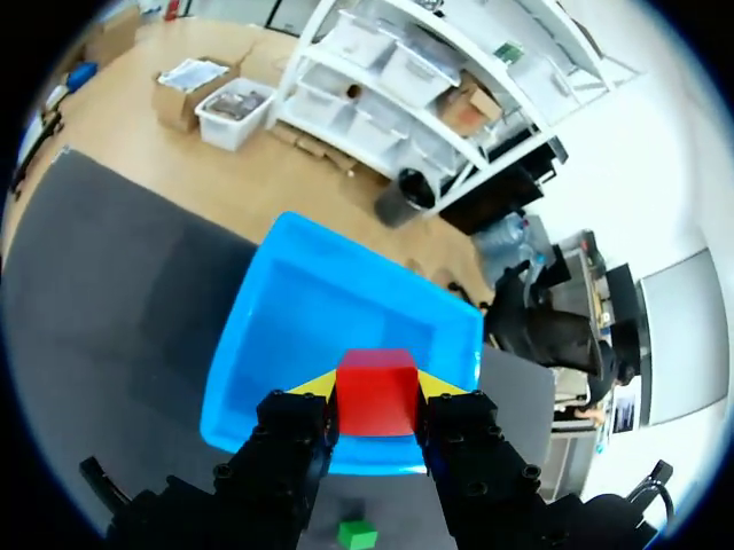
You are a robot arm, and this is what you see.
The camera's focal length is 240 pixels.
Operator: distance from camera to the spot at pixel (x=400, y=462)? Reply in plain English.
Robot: Maybe 15.8 cm.
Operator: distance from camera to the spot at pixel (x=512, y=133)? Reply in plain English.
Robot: Maybe 114.5 cm.
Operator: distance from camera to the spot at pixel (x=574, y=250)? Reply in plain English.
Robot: Maybe 185.8 cm.
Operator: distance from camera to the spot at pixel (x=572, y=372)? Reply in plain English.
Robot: Maybe 110.1 cm.
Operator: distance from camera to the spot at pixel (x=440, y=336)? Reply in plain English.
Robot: Maybe 28.0 cm.
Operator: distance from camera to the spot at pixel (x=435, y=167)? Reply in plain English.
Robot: Maybe 115.8 cm.
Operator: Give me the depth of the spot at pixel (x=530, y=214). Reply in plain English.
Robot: It's about 158.8 cm away.
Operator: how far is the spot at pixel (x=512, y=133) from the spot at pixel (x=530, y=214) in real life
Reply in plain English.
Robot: Close to 70.1 cm.
